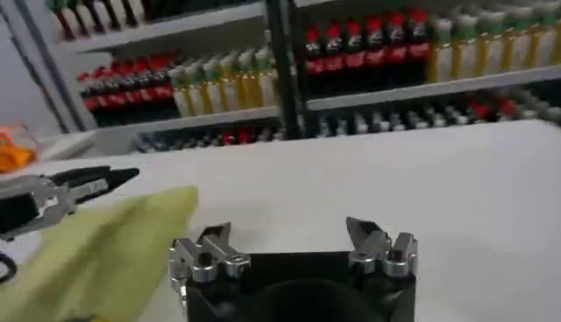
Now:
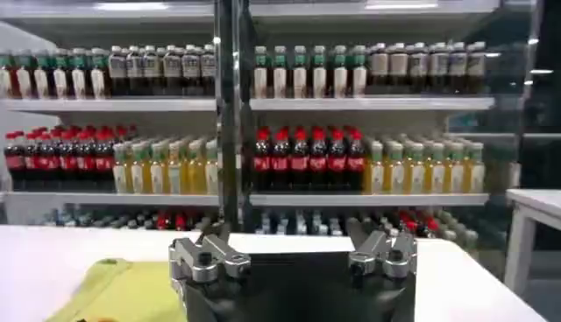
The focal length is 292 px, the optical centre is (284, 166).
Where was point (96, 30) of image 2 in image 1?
out of view
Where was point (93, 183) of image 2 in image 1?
[160, 111]
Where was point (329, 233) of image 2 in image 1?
[390, 129]
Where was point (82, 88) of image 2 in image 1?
[124, 17]
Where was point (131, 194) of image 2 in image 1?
[194, 117]
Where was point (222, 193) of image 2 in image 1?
[279, 103]
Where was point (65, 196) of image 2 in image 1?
[139, 127]
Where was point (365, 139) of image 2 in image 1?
[428, 19]
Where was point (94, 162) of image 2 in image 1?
[155, 91]
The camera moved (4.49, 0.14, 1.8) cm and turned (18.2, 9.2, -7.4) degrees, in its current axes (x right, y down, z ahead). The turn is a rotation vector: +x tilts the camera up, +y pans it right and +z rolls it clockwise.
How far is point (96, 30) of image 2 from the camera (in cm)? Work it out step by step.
Match in image 1: out of view, so can't triangulate
Depth ≈ 120.6 cm
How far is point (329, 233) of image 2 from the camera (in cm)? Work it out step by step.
Match in image 1: (390, 129)
Lens distortion: small
Corrected for the turn = (390, 129) rotated by (-18.2, -9.2, 7.4) degrees = (338, 233)
Shift in x = 338 - 329 = 9 px, too small to triangulate
Depth ≈ 116.4 cm
